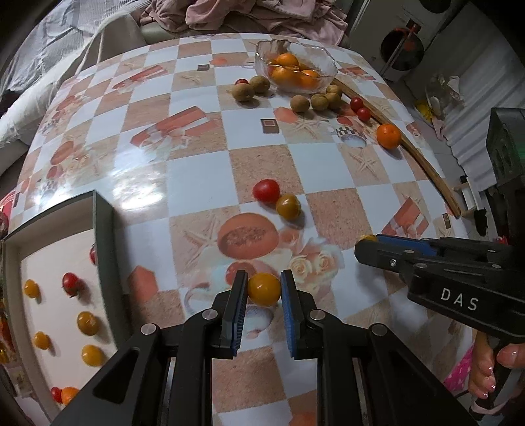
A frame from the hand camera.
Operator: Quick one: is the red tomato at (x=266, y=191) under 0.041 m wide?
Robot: Yes.
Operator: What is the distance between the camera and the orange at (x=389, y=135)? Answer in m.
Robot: About 0.222 m.
